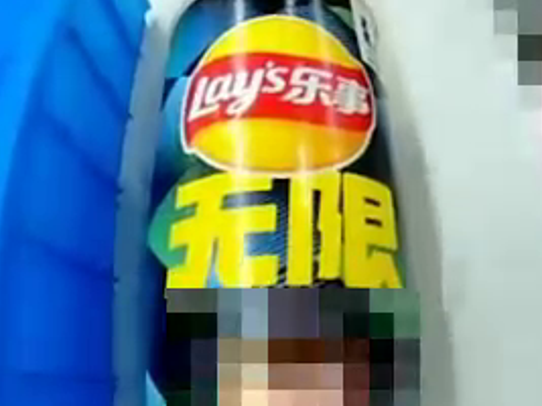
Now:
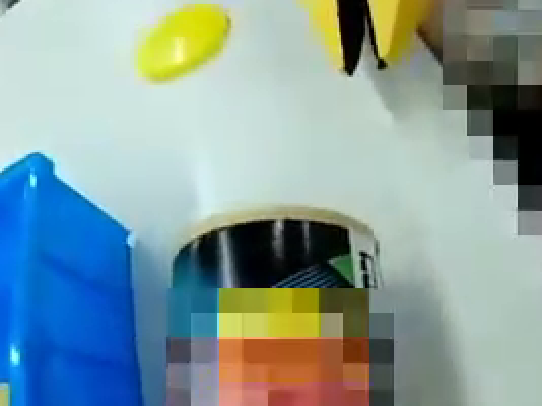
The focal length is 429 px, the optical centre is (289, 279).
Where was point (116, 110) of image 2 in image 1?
out of view
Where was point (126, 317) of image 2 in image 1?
[127, 75]
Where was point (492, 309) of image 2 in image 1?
[491, 129]
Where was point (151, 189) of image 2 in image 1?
out of view
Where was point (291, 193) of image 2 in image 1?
hidden
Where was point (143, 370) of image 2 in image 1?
[129, 129]
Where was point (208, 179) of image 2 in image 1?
out of view
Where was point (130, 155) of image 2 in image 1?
out of view
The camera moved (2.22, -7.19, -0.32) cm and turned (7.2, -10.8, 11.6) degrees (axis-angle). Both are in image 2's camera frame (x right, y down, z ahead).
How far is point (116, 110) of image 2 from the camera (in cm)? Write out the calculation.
In image 1: out of view, so can't triangulate
Depth by eye ≈ 25.4 cm
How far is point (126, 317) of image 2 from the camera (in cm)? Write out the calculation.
In image 1: (127, 75)
Lens distortion: too large to triangulate
Depth by eye ≈ 18.6 cm
